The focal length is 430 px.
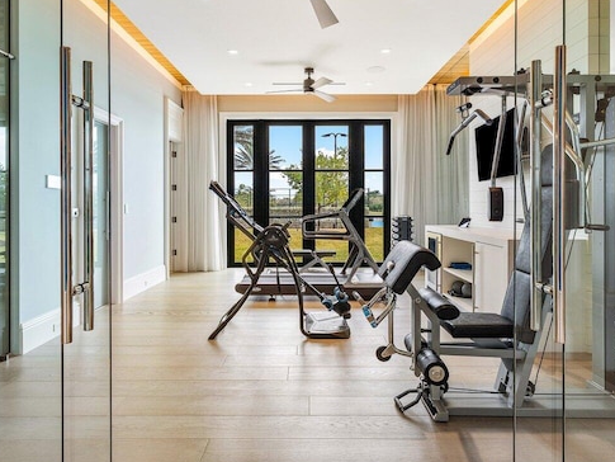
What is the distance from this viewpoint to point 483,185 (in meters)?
4.91

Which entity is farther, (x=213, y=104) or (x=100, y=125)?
(x=213, y=104)

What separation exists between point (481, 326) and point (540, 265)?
2.86ft

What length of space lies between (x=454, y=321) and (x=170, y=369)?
174 centimetres

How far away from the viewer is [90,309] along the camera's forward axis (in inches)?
50.5

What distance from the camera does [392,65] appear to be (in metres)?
4.86

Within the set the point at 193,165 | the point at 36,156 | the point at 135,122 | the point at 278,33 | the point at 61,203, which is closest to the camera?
the point at 61,203

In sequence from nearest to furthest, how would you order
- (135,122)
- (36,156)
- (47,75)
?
(47,75)
(36,156)
(135,122)

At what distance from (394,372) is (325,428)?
818 millimetres

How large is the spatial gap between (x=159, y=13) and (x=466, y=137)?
4506 mm

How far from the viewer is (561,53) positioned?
1140mm

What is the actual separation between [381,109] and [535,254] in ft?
19.5

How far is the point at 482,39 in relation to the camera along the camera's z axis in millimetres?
4606

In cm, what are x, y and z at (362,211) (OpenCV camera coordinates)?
(88, -32, 694)

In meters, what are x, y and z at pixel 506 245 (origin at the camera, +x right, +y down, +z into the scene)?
(1.47, 0.11, 3.17)

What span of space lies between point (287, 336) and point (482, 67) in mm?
3593

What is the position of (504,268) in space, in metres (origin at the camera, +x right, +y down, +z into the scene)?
(1.47, 0.28, 3.20)

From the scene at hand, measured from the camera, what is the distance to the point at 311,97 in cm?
683

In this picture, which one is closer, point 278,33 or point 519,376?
point 519,376

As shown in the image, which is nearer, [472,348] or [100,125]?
[100,125]

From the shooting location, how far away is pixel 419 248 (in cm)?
207

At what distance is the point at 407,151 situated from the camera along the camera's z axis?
6.66 metres

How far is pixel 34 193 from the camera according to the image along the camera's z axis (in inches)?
72.2
